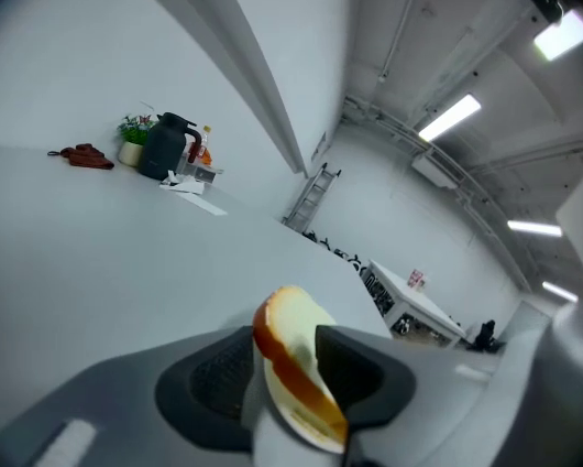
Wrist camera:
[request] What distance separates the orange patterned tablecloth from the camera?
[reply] Not in this picture
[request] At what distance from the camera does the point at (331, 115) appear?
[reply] 88.7 inches
